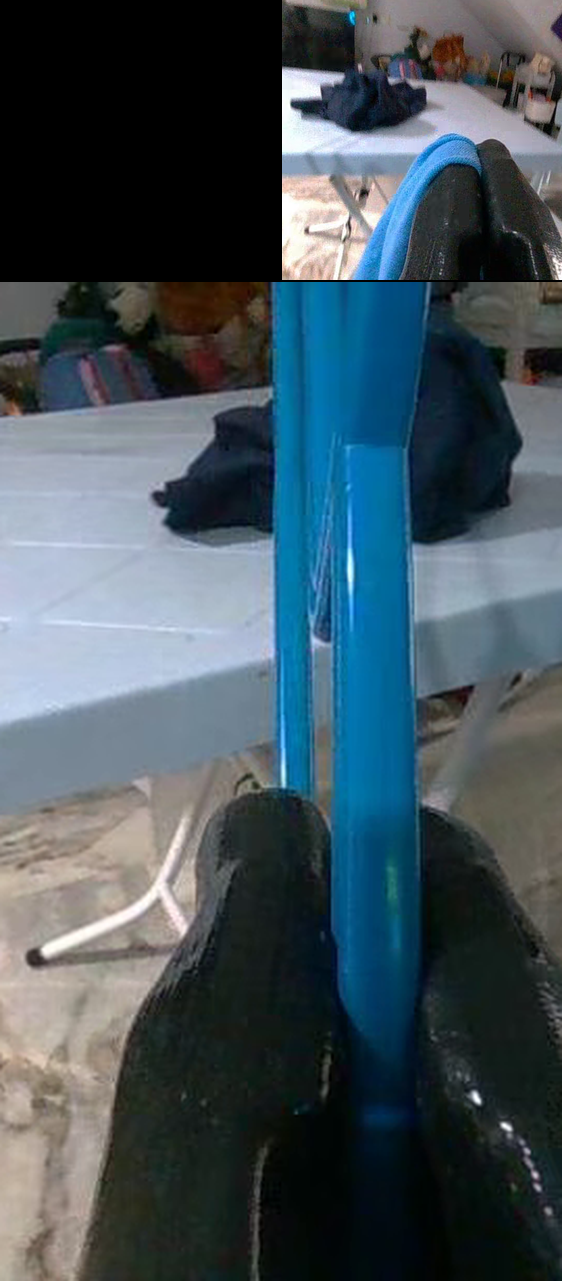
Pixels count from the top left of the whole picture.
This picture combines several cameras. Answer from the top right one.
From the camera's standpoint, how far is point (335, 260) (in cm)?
110.2

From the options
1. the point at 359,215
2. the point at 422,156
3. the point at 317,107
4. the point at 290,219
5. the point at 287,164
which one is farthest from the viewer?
the point at 290,219

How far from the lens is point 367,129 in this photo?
0.50 metres

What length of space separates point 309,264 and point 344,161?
0.86m

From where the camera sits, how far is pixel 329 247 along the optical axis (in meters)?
1.16

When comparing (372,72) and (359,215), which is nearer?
(372,72)

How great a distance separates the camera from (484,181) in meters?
0.07

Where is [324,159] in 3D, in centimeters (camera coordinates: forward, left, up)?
(40.9, 14.5, -2.8)

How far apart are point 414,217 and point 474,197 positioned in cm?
1.5

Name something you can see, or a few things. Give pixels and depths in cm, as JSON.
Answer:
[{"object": "cloth", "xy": [416, 200], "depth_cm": 7.0}]

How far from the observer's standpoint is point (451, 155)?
2.94 inches

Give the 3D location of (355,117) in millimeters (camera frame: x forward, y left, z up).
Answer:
(481, 117, 41)

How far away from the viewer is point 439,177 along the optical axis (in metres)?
0.07

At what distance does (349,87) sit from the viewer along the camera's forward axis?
500 mm

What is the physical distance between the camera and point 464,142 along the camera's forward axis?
0.295ft

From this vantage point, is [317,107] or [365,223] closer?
[317,107]

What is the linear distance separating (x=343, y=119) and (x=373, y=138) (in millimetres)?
74

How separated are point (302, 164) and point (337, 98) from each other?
149 millimetres
